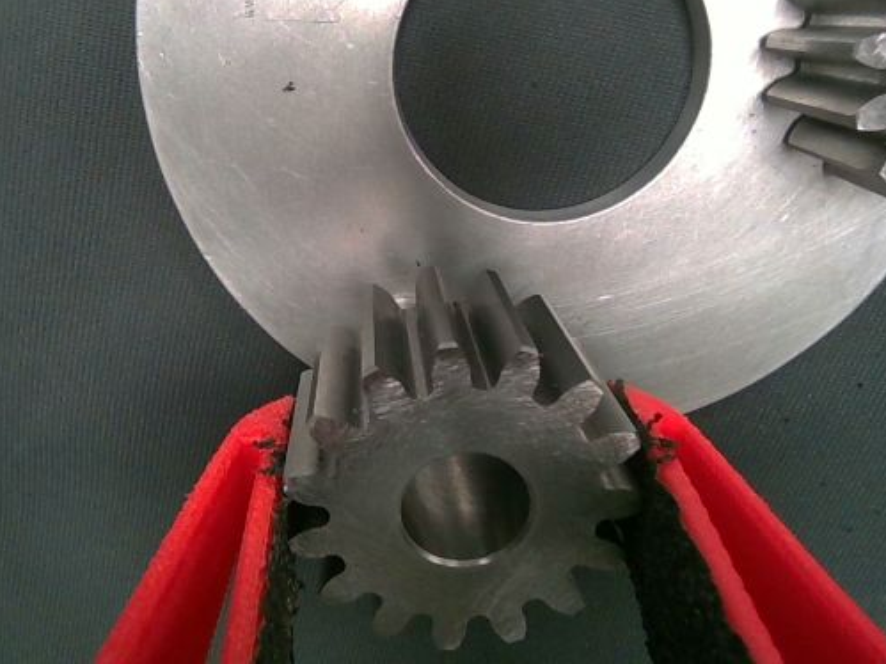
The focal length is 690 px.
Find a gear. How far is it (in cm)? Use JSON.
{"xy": [460, 446], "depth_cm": 7.5}
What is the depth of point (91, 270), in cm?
13.2
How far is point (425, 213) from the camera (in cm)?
11.7
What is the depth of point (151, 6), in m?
0.11
